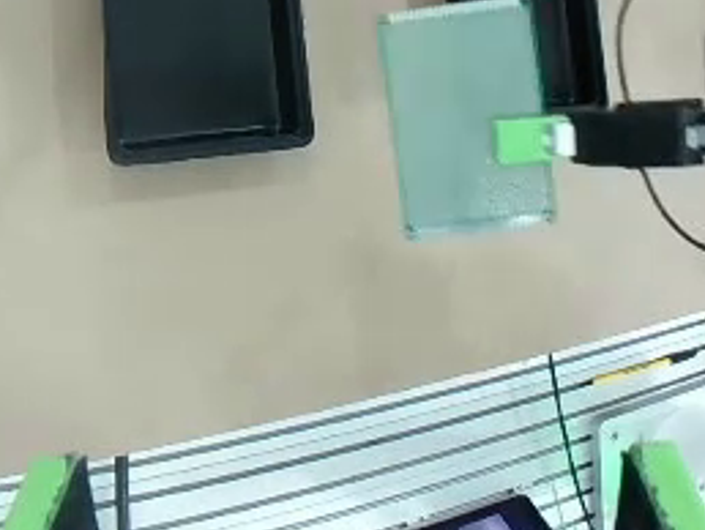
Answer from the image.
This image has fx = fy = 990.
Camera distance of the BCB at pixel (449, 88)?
Maybe 0.508 m.
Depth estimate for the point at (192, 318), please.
Depth: 0.653 m.
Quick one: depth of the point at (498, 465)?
Depth: 0.956 m.
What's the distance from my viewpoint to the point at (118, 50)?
Close to 0.610 m.
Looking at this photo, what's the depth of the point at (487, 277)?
About 0.758 m.
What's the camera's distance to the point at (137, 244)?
Looks like 0.630 m.
